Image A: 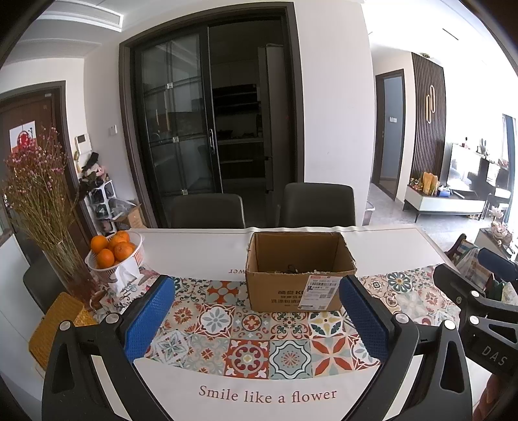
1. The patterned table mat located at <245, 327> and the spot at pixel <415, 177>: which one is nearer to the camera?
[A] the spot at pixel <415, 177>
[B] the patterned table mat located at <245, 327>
B
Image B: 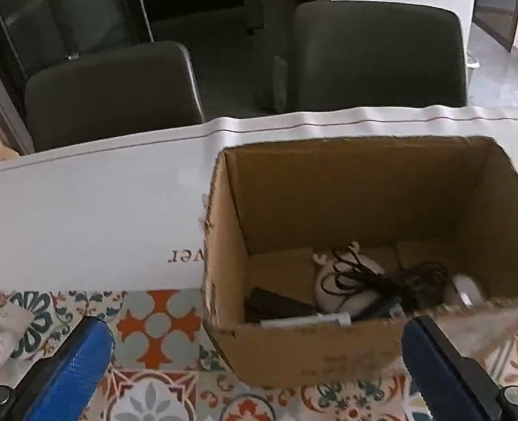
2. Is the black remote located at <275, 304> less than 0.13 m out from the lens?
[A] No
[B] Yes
A
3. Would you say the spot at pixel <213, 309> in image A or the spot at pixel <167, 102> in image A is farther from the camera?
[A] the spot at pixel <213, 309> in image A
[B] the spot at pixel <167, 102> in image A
B
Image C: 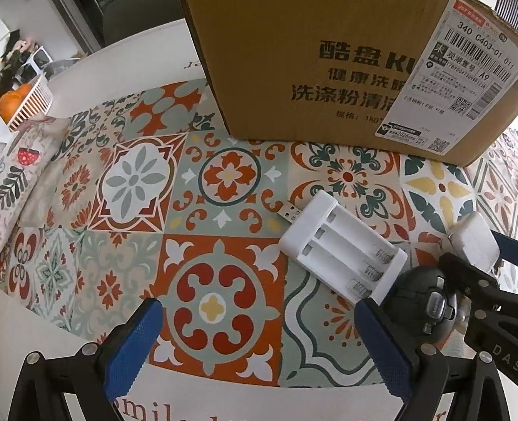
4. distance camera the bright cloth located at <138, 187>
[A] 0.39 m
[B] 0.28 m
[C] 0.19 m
C
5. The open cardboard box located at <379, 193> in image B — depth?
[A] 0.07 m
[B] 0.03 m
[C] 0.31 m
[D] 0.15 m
C
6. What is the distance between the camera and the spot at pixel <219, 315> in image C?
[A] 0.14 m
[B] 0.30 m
A
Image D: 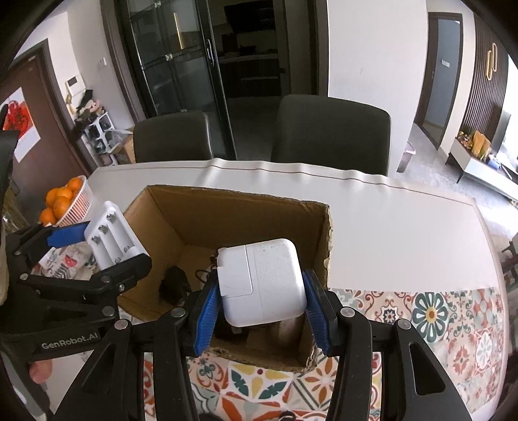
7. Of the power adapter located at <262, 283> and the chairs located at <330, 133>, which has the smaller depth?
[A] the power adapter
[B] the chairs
A
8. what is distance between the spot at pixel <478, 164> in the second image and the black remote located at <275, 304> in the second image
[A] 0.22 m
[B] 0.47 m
A
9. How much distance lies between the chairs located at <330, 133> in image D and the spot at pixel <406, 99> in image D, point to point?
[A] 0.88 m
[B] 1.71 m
A
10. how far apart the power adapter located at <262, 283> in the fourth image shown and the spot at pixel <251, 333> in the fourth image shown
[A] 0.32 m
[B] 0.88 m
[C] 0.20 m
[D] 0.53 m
C
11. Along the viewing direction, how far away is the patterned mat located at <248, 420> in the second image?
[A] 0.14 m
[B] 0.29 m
B
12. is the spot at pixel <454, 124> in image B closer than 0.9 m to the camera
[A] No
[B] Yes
B
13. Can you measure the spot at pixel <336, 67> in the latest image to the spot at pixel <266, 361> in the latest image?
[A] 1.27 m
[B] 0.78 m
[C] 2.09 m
A
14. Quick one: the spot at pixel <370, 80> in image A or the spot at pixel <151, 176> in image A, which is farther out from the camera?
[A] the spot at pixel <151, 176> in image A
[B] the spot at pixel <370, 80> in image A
A
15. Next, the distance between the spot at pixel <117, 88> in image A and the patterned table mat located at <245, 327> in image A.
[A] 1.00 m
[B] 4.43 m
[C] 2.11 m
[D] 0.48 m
C
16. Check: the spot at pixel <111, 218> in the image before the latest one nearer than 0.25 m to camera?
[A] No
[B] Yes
B
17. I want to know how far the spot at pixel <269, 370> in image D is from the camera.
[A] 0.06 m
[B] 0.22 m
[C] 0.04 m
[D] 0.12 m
B
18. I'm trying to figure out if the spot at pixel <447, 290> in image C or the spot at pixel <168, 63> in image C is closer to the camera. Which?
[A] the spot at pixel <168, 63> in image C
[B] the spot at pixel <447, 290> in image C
B
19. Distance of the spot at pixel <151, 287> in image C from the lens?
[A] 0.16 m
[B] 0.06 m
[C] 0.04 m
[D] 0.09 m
A
